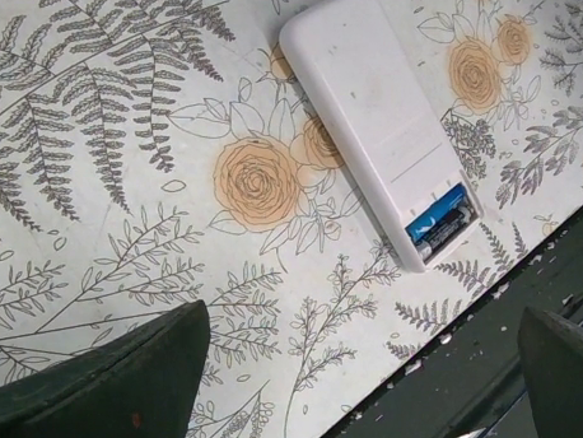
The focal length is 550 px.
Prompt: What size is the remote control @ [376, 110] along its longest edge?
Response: It's 0.130 m long.

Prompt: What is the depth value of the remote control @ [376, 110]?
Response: Somewhere near 0.249 m.

